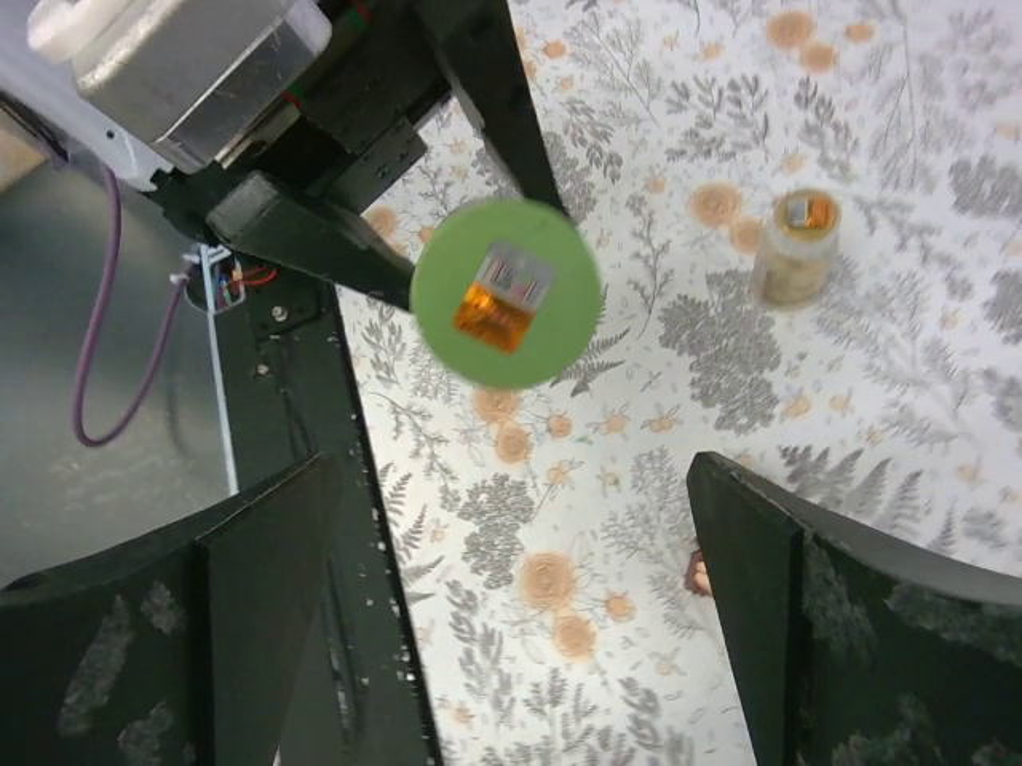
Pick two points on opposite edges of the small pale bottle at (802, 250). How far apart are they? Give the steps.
True size ≈ 5.0 cm
Edges: (760, 240), (836, 259)
Apparent size = √((836 − 760)² + (259 − 240)²) = 78 px
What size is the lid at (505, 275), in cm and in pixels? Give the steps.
True size ≈ 4.8 cm
Edges: (505, 200), (505, 388)
Apparent size = 388 − 200 = 188 px
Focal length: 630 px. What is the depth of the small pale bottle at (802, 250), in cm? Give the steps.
Depth = focal length × true size / apparent size = 630 × 5.0 / 78 = 40.4 cm
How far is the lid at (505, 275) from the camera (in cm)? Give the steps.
Depth = focal length × true size / apparent size = 630 × 4.8 / 188 = 16.1 cm
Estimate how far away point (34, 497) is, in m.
0.598
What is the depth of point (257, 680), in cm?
10.5
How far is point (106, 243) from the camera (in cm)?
67.7
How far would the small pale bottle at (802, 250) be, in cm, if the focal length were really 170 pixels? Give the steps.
Depth = focal length × true size / apparent size = 170 × 5.0 / 78 = 10.9 cm
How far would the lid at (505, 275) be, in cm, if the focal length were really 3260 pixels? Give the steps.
Depth = focal length × true size / apparent size = 3260 × 4.8 / 188 = 83.2 cm
